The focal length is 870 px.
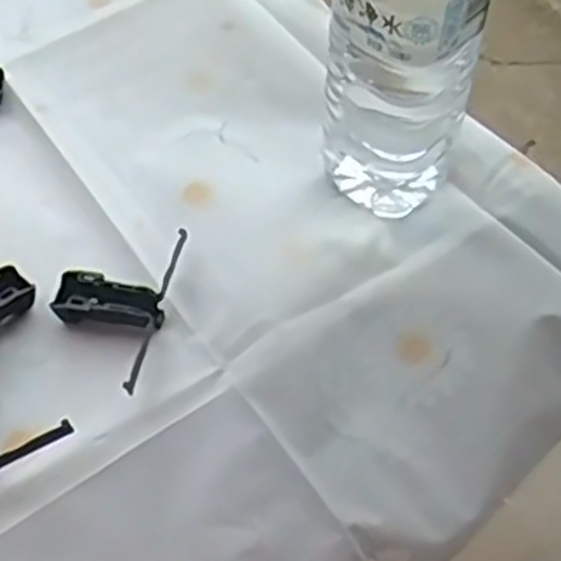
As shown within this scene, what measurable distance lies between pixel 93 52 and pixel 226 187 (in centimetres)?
13.3

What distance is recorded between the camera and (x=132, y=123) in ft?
1.56

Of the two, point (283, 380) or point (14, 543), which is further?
point (283, 380)

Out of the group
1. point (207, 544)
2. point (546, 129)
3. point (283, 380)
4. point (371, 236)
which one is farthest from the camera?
point (546, 129)

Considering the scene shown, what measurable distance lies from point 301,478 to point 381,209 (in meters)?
0.15

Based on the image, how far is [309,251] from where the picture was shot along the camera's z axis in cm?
41.8

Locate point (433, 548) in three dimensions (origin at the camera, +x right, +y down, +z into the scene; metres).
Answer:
(0.058, 0.102, 0.342)

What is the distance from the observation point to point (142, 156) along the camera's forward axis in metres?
0.46

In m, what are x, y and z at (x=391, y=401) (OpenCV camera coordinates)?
(0.047, 0.051, 0.374)

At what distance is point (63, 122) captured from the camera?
1.538 feet

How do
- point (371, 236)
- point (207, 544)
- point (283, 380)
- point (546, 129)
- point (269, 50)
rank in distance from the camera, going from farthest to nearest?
point (546, 129), point (269, 50), point (371, 236), point (283, 380), point (207, 544)

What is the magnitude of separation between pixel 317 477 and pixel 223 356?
69 millimetres

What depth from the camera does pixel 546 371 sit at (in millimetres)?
381

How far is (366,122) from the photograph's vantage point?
42.4cm

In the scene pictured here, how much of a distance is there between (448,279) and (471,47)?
109 mm

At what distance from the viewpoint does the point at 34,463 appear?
355mm

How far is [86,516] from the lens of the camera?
0.34 meters

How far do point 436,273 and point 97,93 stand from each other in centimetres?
21.7

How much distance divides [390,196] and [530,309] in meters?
0.09

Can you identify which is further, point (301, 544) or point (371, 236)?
point (371, 236)

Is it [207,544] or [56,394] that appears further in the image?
[56,394]

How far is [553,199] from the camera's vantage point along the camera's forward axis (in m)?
0.44

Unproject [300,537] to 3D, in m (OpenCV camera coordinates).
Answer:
(0.008, 0.096, 0.335)
